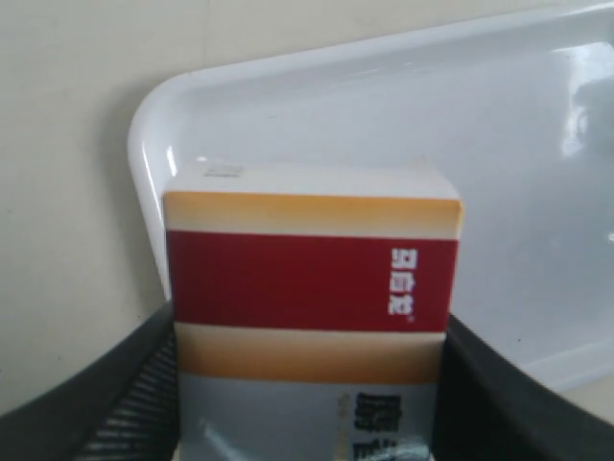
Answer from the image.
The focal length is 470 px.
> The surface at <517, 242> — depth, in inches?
Maybe 9.7 in.
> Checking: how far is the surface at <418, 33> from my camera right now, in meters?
It's about 0.213 m away.
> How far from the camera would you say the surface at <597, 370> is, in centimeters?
The camera is 26.9 cm from the surface at <597, 370>.
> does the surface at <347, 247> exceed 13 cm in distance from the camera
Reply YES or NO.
NO.
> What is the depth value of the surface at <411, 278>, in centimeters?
9.7 cm, roughly.
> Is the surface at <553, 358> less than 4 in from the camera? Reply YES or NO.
NO.
